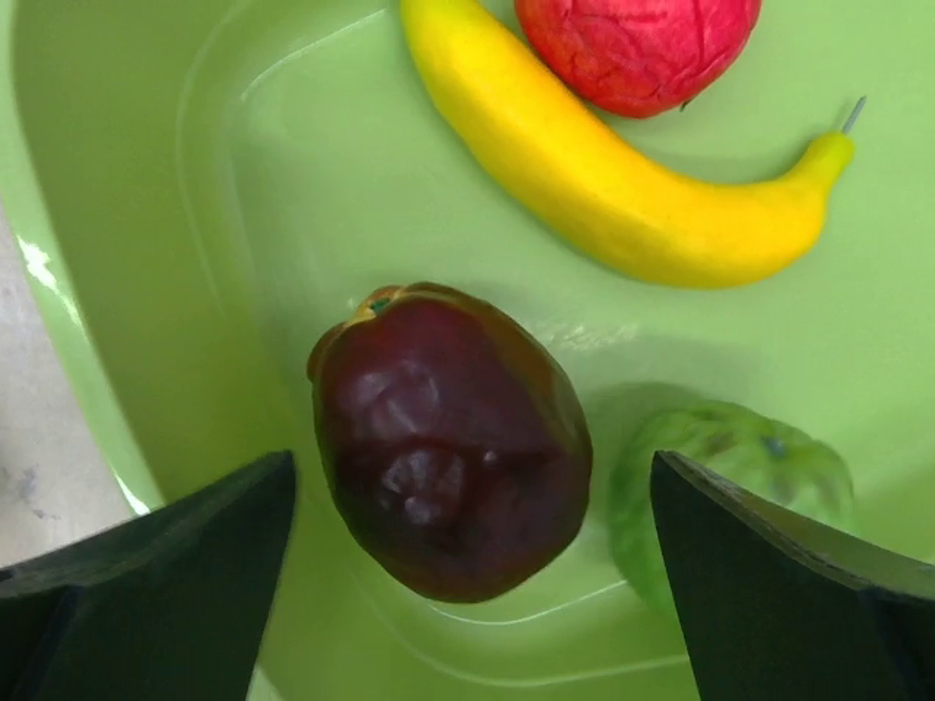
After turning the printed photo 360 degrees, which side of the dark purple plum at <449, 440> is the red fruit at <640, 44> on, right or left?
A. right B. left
A
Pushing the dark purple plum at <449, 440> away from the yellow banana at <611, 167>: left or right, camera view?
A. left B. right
A
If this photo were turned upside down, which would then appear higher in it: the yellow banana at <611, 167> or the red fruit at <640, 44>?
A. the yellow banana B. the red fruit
A
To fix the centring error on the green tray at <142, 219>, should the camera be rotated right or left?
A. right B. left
B
